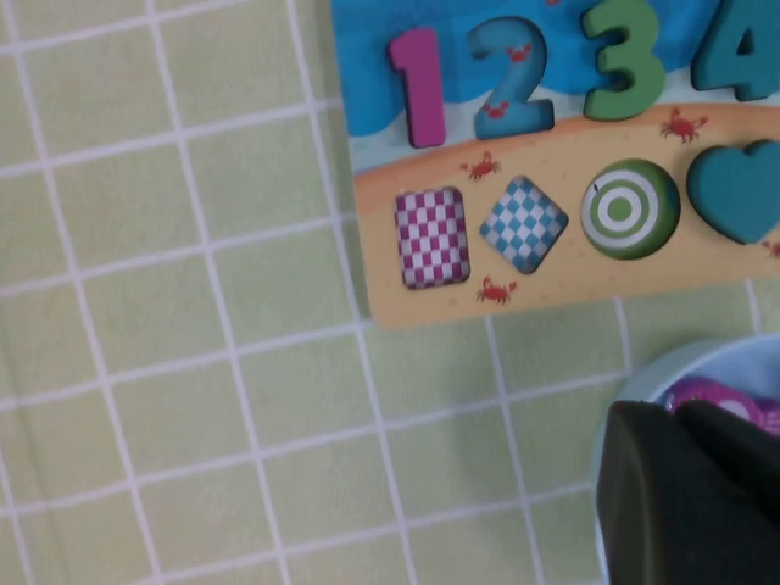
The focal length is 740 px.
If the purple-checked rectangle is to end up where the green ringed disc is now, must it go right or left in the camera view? right
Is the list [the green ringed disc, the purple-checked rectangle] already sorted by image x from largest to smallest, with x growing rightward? yes
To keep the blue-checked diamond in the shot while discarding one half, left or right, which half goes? left
